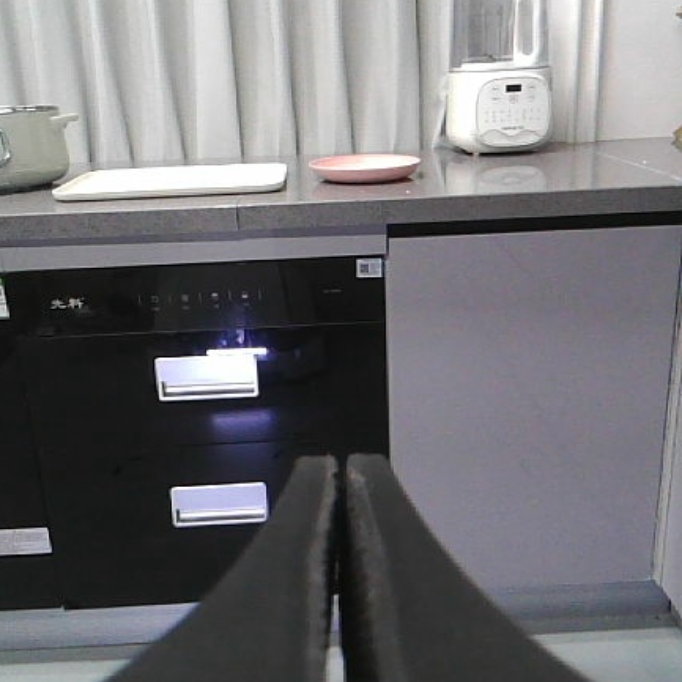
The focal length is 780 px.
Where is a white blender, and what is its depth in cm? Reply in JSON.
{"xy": [498, 106], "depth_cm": 153.5}
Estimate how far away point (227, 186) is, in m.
1.28
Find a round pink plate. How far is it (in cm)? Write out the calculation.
Pixel: (345, 169)
Edge pixels: (311, 167), (416, 167)
Size in pixels = 416 − 311 = 105 px
True size ≈ 18.7 cm
Distance from the camera = focal length × true size ÷ size in pixels = 780 × 18.7 ÷ 105 = 138.9 cm
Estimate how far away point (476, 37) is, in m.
1.66
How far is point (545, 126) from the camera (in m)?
1.56
